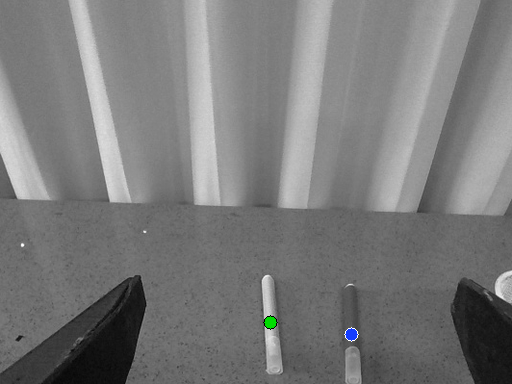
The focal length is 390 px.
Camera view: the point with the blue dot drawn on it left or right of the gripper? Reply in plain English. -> From what I can see, right.
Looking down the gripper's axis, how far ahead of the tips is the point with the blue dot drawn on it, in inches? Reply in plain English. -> Roughly 8.7 inches.
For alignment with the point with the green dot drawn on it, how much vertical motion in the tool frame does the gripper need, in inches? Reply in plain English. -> Go 10.0 inches down.
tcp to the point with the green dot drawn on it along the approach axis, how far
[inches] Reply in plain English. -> 9.2 inches more.
